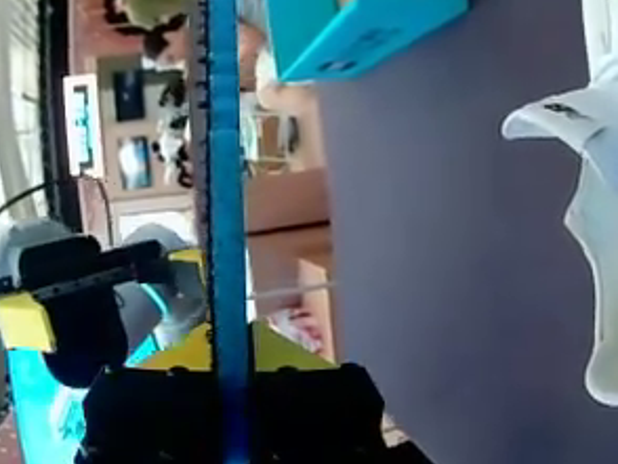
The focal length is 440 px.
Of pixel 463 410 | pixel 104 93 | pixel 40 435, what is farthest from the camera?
pixel 104 93

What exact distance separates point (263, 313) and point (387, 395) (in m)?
1.908

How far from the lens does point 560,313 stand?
37.7 cm

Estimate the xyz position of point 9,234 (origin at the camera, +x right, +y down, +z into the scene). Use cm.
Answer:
(-24.8, 1.0, 31.1)

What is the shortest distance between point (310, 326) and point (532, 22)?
219.0 cm

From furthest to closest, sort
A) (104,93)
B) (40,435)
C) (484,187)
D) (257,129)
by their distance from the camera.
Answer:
(104,93) > (257,129) > (40,435) > (484,187)

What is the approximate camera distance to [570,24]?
297 millimetres

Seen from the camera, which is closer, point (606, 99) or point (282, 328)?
point (606, 99)

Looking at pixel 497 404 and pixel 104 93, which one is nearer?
pixel 497 404

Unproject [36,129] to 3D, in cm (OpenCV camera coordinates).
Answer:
(-404.0, -144.9, 557.4)

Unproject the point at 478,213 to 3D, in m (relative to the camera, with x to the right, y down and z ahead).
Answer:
(0.199, -0.016, 0.493)

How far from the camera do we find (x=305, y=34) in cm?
72.4

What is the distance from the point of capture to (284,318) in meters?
2.499

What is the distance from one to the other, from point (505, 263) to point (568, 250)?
0.322ft

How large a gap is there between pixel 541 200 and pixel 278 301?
2.354 meters

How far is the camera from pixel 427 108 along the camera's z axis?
0.553m

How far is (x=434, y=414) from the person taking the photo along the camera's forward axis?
641mm

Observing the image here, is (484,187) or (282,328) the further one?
(282,328)

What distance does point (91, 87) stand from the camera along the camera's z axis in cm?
579.6

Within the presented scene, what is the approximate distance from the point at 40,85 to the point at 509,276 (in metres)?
6.998

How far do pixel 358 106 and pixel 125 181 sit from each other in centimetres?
597.4

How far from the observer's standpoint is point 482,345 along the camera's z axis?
512 mm

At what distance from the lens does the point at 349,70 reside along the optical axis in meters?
0.674
